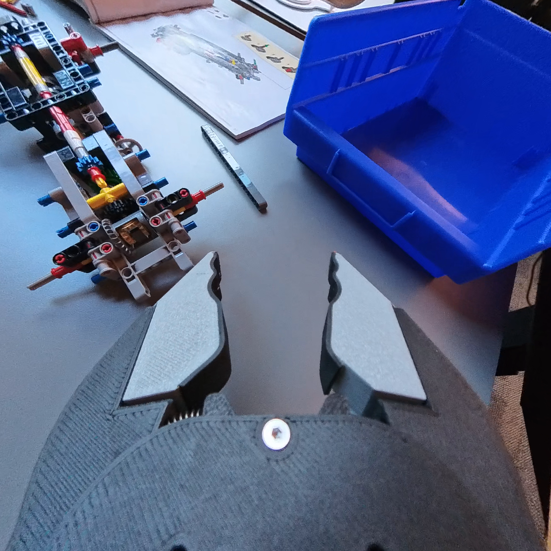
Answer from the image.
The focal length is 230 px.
the long dark beam @ (x=234, y=168) z distance from camera: 21.9 cm
estimated depth of the point at (x=374, y=249): 21.3 cm
the point at (x=1, y=338) depth estimate: 13.7 cm
the point at (x=198, y=148) camera depth: 23.3 cm
Euclidean the long dark beam @ (x=234, y=168)–the point at (x=345, y=36): 13.7 cm
the point at (x=345, y=36)/the point at (x=498, y=203) farther from lens: the point at (x=498, y=203)
foreground pick, the point at (x=369, y=77) vs the point at (x=518, y=413): the point at (x=369, y=77)
